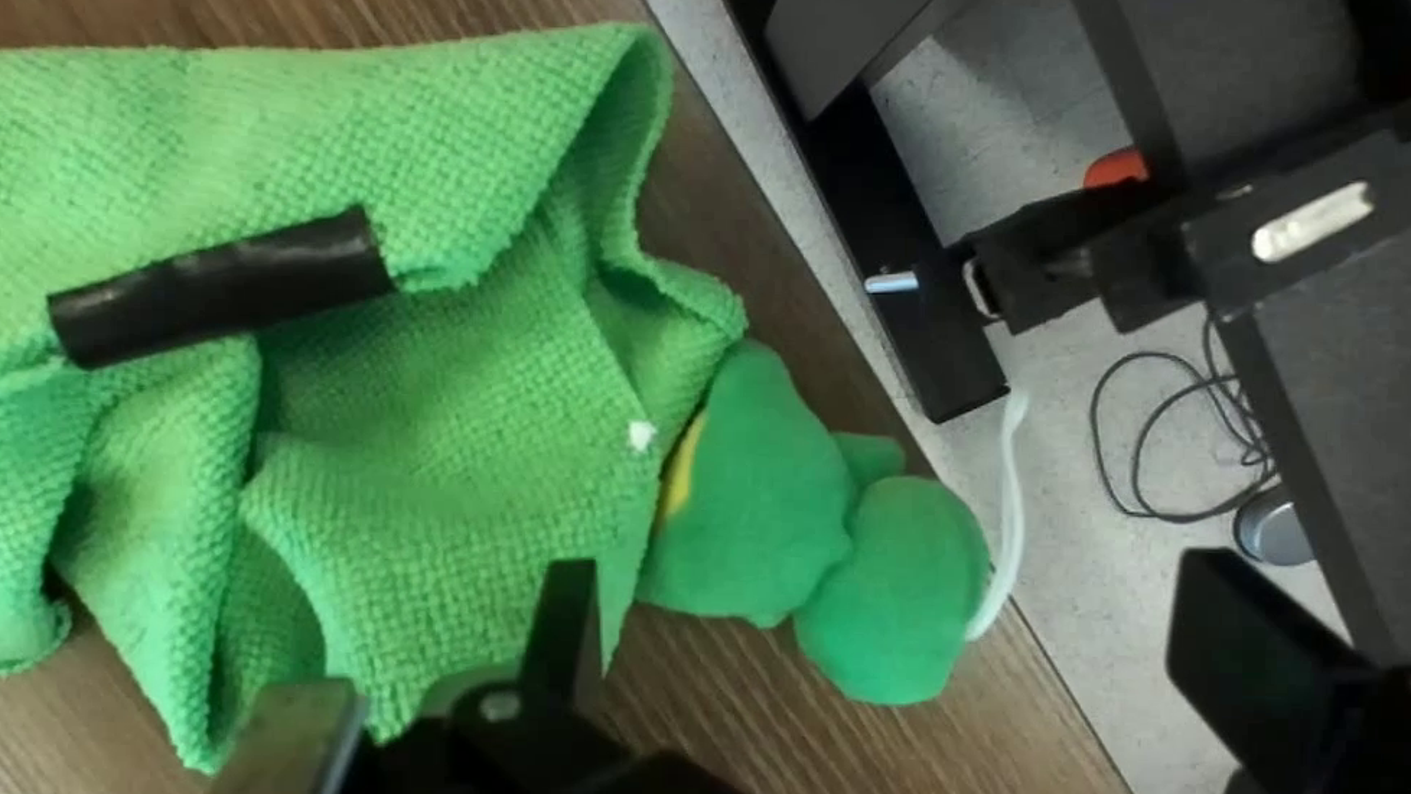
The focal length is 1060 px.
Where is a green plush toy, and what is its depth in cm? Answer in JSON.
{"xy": [804, 536], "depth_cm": 20.2}
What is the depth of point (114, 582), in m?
0.192
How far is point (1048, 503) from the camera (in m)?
0.965
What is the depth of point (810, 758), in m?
0.232
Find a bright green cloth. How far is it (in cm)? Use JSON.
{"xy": [303, 493], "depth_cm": 18.5}
